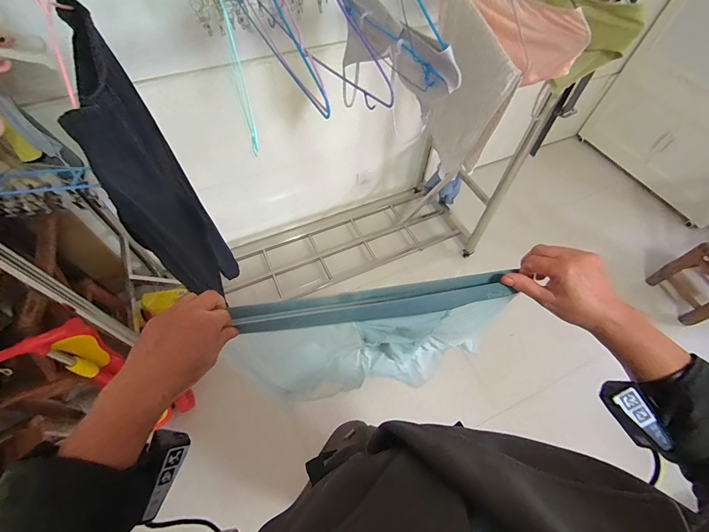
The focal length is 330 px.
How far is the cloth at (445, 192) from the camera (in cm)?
177.0
